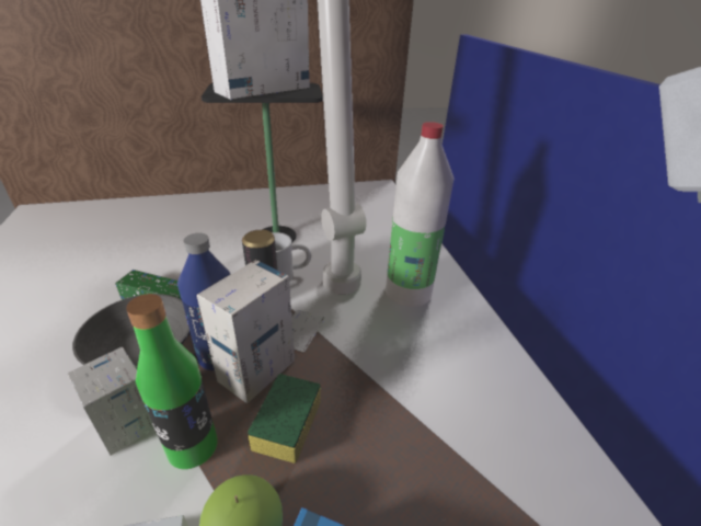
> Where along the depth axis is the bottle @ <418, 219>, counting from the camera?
0.634 metres.
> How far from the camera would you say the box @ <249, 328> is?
0.500 metres.
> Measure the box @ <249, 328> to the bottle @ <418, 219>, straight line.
0.305 metres.
